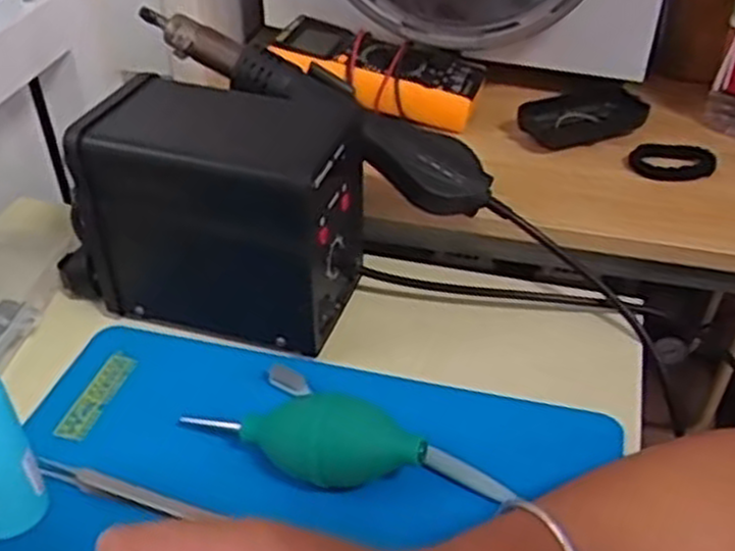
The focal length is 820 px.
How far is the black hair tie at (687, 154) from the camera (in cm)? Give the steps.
Opposite edges: (627, 160), (717, 164)
Actual size ≈ 7.4 cm
Size in pixels = √((717 − 627)² + (164 − 160)²) = 90 px
Distance from the camera = focal length × actual size / size in pixels = 820 × 7.4 / 90 = 67.4 cm
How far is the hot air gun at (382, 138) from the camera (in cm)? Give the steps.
Opposite edges: (145, 9), (473, 216)
Actual size ≈ 26.0 cm
Size in pixels = √((473 − 145)² + (216 − 9)²) = 388 px
Distance from the camera = focal length × actual size / size in pixels = 820 × 26.0 / 388 = 54.9 cm
